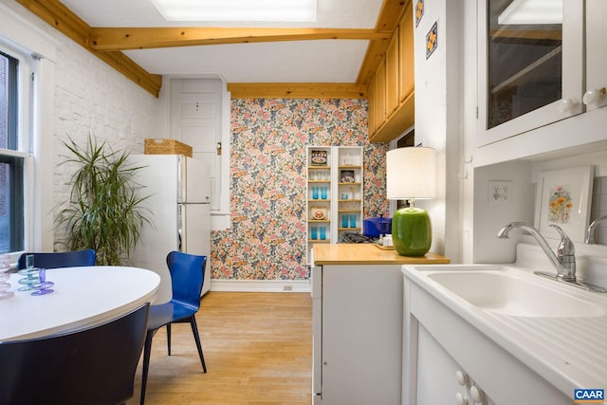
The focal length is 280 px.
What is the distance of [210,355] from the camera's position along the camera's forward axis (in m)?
2.18

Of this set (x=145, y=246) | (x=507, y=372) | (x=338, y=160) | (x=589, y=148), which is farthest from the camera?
(x=338, y=160)

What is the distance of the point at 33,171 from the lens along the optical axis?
2.12 meters

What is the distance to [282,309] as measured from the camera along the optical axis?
10.3 ft

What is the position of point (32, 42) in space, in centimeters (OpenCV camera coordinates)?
(-202, -120, 206)

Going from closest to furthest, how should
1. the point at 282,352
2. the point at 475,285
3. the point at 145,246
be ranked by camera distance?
the point at 475,285 → the point at 282,352 → the point at 145,246

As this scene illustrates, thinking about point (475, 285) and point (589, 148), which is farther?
point (475, 285)

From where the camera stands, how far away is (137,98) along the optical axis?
340 cm

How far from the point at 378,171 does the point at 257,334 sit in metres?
2.52

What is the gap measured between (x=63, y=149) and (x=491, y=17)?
3.11 metres

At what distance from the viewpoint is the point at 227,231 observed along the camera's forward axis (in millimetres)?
3830

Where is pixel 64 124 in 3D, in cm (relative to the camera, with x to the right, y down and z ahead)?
(-205, -67, 236)

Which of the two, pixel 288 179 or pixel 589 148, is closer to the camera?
pixel 589 148

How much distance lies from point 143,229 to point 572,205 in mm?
3466

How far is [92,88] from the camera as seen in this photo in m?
2.67

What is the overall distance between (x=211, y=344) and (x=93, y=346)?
1.70 m

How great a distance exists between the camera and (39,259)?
194 centimetres

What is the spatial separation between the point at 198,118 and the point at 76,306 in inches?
130

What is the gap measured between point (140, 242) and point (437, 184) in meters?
3.01

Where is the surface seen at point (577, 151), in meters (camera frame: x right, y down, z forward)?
(0.94, -0.18, 0.95)

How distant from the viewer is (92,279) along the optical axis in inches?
58.6

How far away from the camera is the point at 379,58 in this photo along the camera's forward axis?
300 cm

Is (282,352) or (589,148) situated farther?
(282,352)
